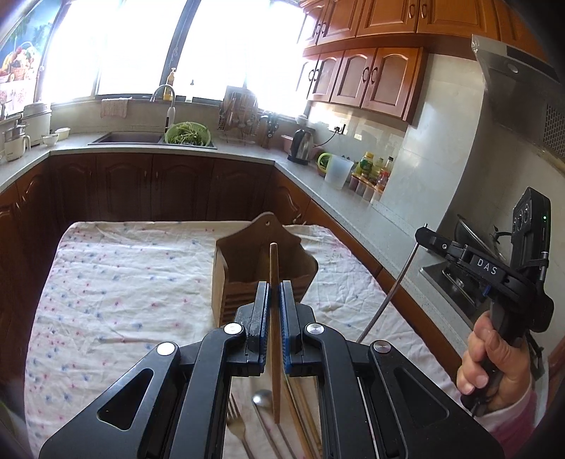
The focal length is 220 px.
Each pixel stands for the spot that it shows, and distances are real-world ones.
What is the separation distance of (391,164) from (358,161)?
299mm

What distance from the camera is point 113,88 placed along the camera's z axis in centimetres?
112.8

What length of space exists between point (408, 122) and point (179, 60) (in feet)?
5.497

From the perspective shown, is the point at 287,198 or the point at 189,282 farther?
the point at 287,198

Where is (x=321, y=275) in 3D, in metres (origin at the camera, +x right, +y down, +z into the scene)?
(0.124, 0.107, 0.523)

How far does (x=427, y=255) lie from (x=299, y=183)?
65.8 cm

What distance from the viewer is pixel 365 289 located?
507mm

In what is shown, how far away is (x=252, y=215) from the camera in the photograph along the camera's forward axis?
1.425 m

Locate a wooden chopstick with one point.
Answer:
(274, 318)

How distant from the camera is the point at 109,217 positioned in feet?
3.439

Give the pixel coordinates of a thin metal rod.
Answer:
(384,305)

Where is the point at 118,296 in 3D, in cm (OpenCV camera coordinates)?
(-27.4, 11.5, 30.7)

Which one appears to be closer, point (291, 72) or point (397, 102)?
point (397, 102)

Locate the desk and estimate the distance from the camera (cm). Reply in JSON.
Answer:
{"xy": [106, 268], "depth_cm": 34.3}

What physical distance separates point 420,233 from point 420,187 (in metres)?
0.752

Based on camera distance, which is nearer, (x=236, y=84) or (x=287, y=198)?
(x=287, y=198)

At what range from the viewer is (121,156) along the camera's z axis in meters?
0.910

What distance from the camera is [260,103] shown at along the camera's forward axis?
5.476ft

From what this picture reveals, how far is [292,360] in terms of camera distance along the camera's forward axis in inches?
2.54

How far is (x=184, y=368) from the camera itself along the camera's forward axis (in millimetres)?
60
